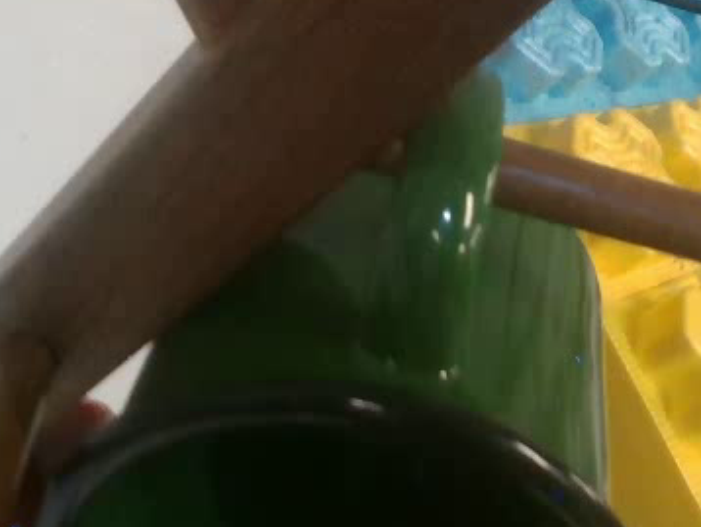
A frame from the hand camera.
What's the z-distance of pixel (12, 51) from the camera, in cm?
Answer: Approximately 49.4 centimetres.
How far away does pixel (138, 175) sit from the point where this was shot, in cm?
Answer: Approximately 17.2 centimetres.
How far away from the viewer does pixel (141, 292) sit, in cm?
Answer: Approximately 18.7 centimetres.
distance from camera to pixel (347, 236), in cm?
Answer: Approximately 17.9 centimetres.
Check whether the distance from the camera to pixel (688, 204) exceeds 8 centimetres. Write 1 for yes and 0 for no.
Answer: 1
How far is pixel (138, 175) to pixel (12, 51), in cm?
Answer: Approximately 34.7 centimetres.
